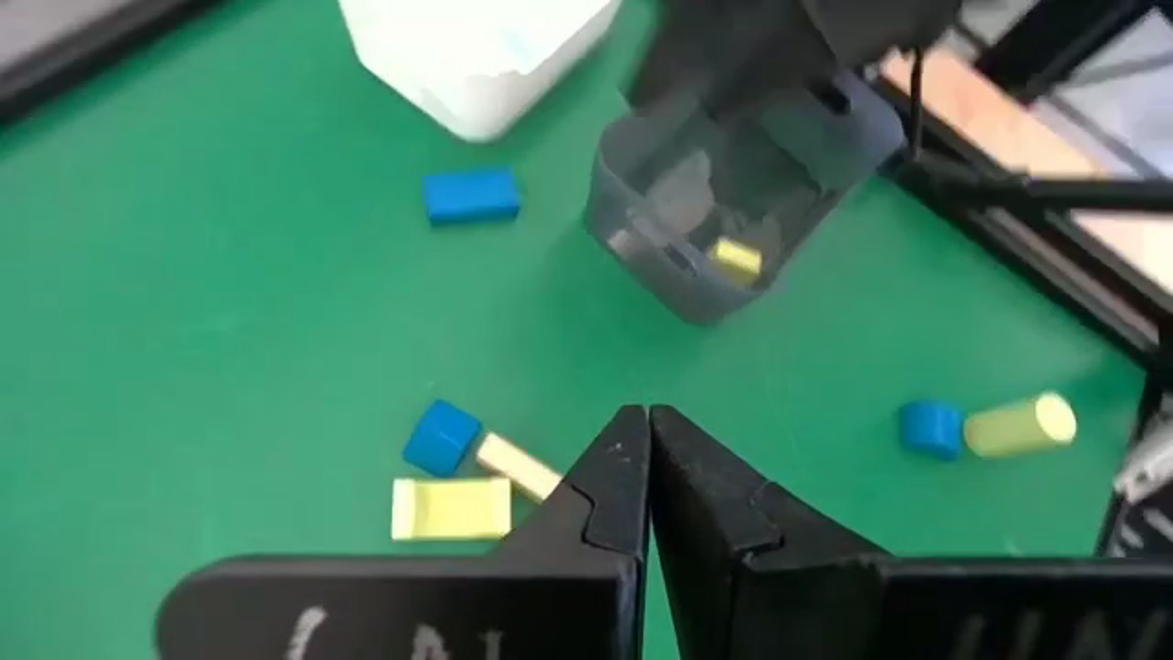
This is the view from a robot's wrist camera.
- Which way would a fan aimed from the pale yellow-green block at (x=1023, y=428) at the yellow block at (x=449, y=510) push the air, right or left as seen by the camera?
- left
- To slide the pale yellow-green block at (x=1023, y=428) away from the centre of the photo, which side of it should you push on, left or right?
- left
